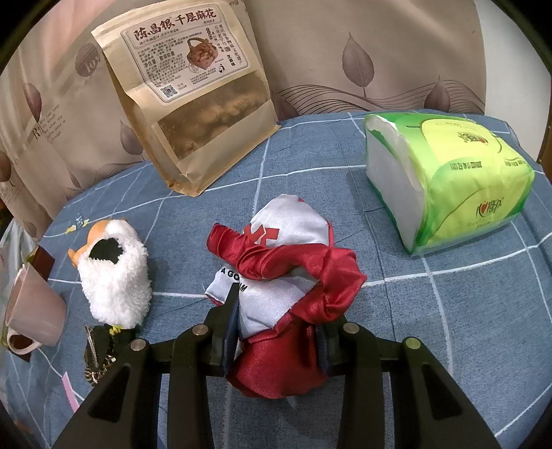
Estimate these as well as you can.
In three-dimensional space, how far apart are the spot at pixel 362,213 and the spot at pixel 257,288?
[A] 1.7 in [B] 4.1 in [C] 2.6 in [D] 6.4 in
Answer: B
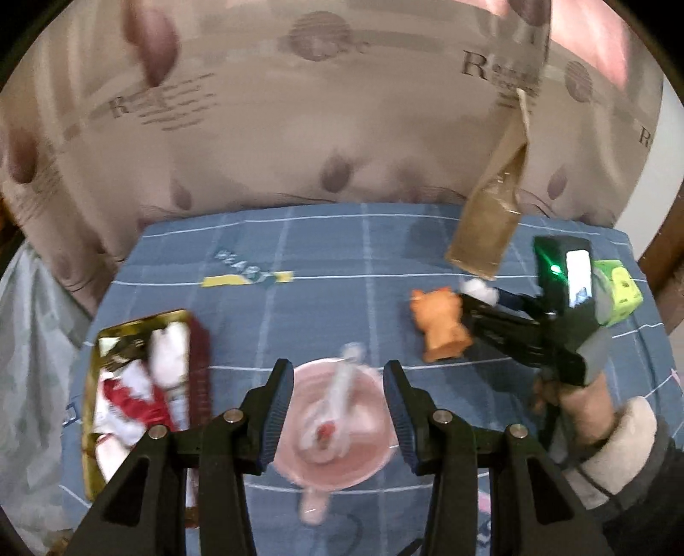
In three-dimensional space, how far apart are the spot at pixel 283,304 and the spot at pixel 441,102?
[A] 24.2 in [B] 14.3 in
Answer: B
